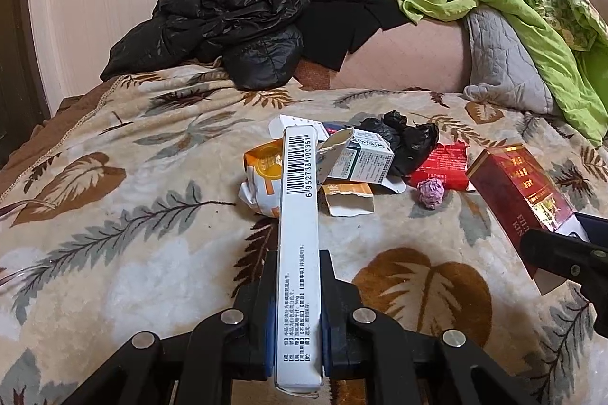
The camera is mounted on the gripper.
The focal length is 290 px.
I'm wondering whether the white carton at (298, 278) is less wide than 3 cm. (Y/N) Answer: Y
